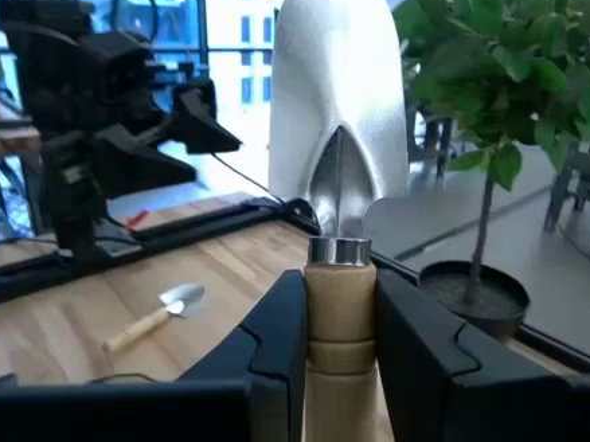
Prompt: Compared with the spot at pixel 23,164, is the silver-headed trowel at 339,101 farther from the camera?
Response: No.

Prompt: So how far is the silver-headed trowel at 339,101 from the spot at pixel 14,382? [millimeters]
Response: My estimate is 513 mm.

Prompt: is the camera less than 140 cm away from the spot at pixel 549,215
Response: No.

